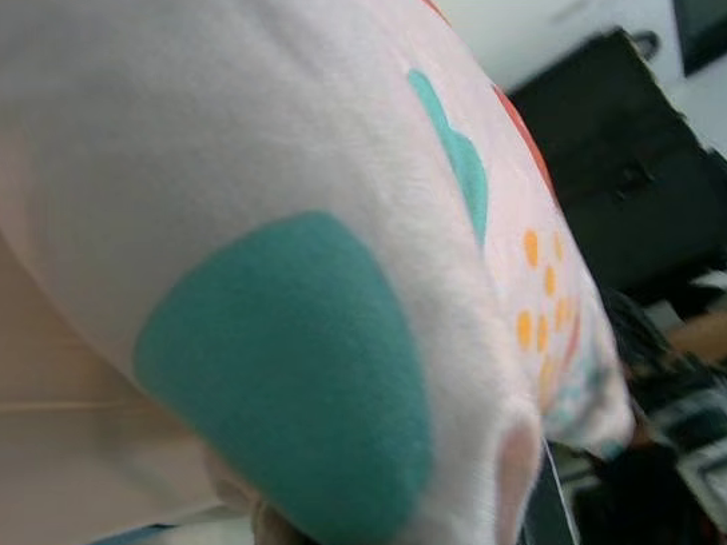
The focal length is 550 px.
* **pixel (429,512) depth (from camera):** 6.8 centimetres
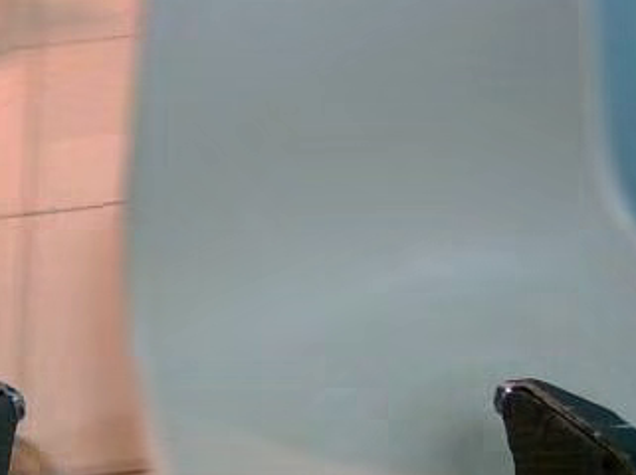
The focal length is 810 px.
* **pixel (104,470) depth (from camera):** 94.1 centimetres
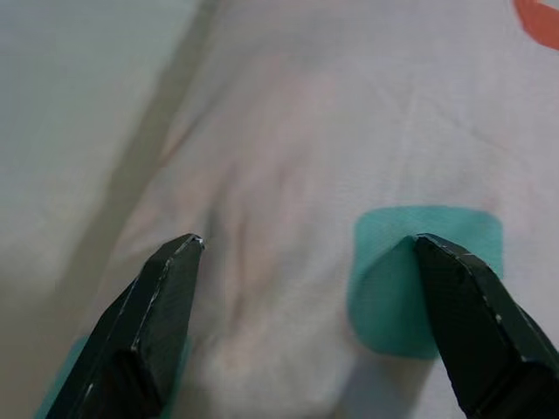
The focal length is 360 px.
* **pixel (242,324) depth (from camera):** 10.2 centimetres
